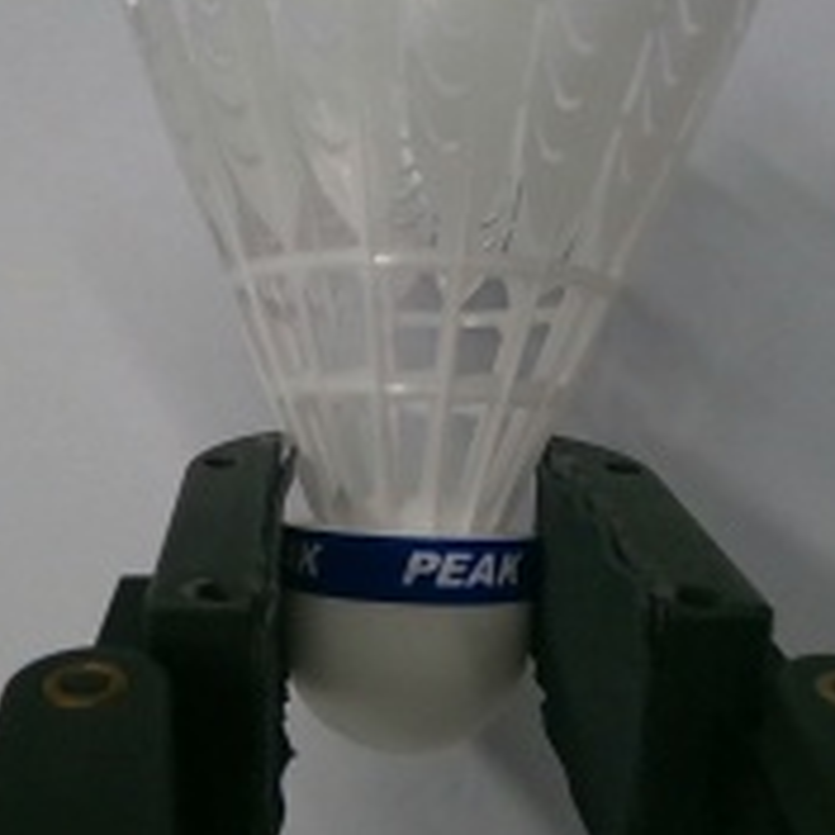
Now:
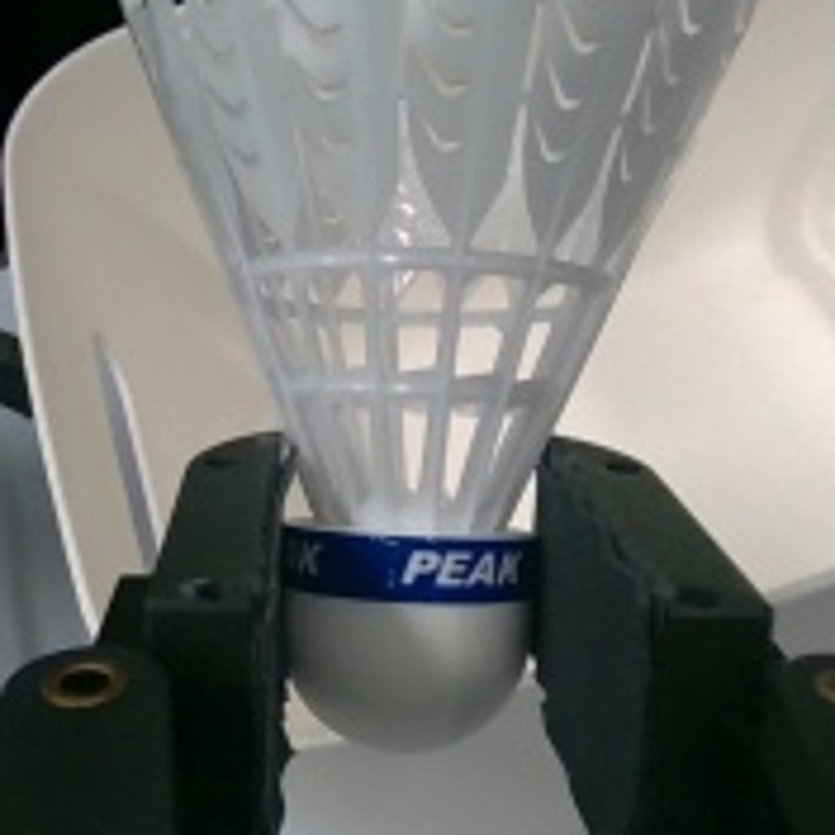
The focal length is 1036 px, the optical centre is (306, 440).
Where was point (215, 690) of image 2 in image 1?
on the gripper
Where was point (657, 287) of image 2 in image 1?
out of view
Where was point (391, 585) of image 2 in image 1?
moved
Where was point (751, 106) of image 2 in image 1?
out of view
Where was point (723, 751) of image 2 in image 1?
on the gripper
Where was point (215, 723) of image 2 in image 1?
on the gripper
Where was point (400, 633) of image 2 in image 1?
moved
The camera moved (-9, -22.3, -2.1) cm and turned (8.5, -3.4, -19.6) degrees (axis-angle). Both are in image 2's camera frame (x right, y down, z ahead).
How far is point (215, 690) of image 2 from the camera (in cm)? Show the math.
Match in image 1: it moves with the camera, so can't triangulate
Depth ≈ 7.1 cm
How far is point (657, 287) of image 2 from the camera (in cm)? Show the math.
Match in image 1: out of view, so can't triangulate
Depth ≈ 34.6 cm
